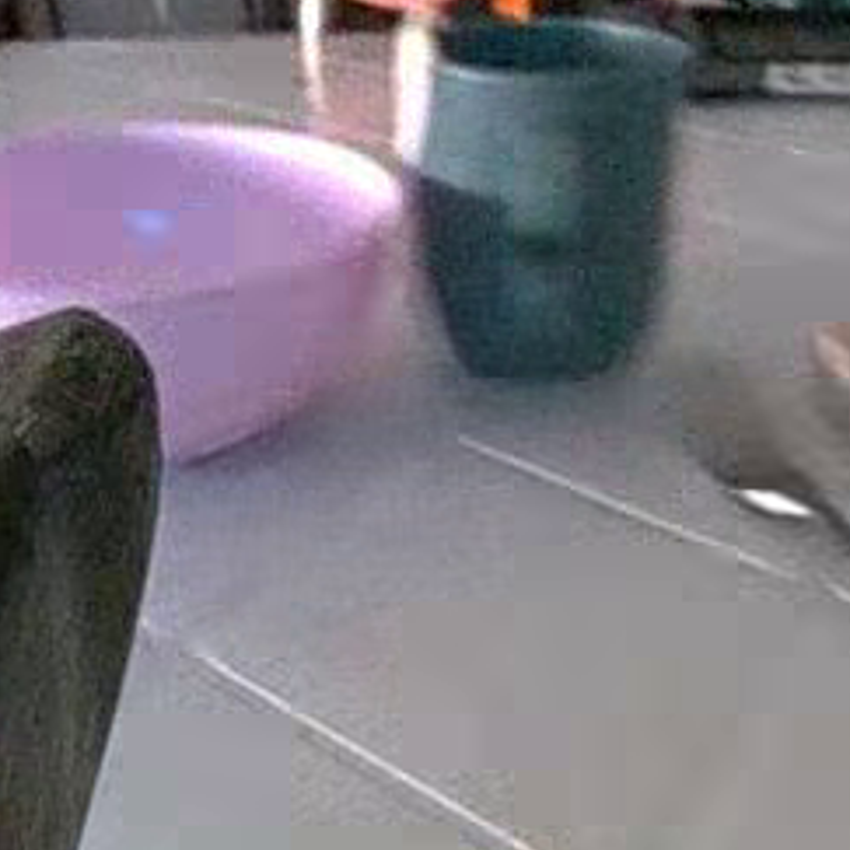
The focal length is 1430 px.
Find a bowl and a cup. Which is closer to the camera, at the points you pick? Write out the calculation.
Bowl: pixel (229, 243), depth ≈ 40.3 cm
Cup: pixel (547, 166), depth ≈ 35.4 cm
Compare the depths: 35.4 < 40.3
Answer: cup
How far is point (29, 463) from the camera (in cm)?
7.7
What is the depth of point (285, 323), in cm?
31.9
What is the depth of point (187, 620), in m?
0.293
